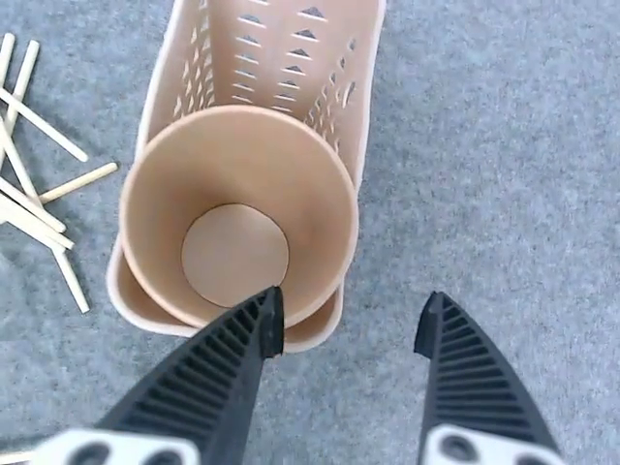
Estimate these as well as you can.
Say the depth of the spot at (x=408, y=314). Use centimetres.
approximately 32.4 centimetres
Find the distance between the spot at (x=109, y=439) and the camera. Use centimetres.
approximately 7.5 centimetres
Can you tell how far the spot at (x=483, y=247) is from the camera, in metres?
approximately 0.339 metres
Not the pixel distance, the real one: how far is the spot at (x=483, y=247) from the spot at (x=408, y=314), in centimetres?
approximately 7.9 centimetres
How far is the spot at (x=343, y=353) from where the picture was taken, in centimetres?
approximately 31.2 centimetres
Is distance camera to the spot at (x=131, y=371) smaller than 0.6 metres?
yes
